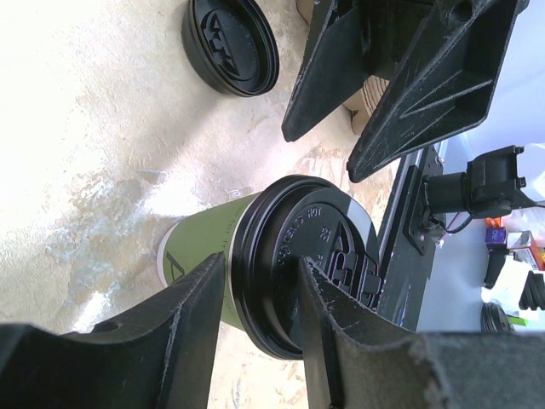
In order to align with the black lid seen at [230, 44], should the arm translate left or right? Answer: left
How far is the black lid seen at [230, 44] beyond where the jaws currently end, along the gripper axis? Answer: approx. 0.201 m
